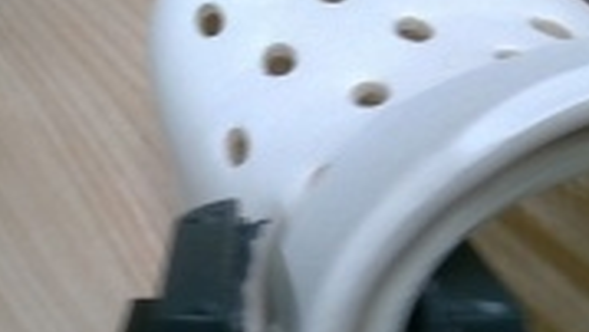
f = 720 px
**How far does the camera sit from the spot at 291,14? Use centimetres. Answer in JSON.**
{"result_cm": 13.5}

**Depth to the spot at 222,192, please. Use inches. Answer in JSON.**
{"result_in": 4.4}

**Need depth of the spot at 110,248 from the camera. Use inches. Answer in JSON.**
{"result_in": 8.1}

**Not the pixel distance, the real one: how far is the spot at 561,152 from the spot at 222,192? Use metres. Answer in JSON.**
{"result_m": 0.051}

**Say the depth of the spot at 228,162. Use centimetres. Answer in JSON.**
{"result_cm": 11.2}

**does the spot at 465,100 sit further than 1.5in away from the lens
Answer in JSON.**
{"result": true}

